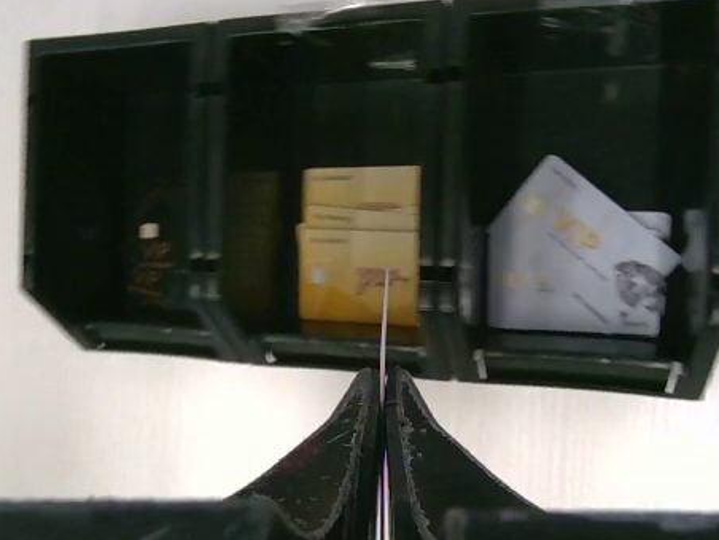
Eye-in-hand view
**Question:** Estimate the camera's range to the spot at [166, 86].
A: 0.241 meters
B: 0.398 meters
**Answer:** B

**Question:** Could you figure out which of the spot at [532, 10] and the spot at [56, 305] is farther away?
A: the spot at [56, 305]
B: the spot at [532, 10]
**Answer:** A

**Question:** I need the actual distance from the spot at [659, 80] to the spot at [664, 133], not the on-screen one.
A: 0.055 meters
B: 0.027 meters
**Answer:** B

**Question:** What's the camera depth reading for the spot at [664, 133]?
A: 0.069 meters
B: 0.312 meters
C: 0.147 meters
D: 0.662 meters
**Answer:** B

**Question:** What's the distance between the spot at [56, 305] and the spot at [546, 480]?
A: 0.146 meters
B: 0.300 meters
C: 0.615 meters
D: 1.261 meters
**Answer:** B

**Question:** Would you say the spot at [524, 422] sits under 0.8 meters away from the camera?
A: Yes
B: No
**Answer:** A

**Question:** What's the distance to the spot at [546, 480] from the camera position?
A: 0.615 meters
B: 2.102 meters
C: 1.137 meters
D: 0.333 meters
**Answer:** D

